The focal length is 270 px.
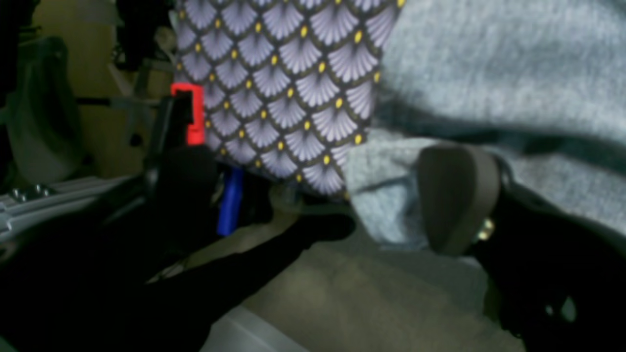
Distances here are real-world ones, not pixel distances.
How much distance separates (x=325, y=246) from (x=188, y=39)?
3.106 ft

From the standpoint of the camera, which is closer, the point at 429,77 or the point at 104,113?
the point at 429,77

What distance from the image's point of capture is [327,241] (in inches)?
41.91

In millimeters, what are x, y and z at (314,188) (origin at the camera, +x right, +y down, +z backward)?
(-3, 7, -197)

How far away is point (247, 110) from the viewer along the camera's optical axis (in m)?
0.213

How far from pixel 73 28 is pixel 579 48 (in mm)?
2190

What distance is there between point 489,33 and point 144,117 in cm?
155.3

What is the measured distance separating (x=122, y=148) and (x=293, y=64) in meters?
1.772

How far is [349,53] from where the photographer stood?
0.545 ft

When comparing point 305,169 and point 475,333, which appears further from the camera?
point 475,333

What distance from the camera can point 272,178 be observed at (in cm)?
21.6

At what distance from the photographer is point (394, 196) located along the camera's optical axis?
5.33 inches

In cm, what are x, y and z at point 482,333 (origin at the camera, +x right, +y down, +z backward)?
(53.8, 50.4, -85.9)

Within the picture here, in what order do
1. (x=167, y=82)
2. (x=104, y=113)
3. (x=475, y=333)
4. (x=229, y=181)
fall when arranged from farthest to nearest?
(x=104, y=113) > (x=167, y=82) > (x=475, y=333) > (x=229, y=181)

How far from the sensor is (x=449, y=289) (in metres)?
0.888

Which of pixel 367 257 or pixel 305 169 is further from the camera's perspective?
pixel 367 257

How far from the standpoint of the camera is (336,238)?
1.023m

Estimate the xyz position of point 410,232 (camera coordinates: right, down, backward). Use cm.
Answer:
(5.1, 3.0, -14.6)

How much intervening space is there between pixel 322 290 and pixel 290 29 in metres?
1.095

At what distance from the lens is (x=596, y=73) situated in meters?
0.115

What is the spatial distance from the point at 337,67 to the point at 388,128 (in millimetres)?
54

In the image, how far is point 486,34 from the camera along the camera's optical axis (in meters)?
0.108

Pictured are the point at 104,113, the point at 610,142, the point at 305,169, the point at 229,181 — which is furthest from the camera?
the point at 104,113
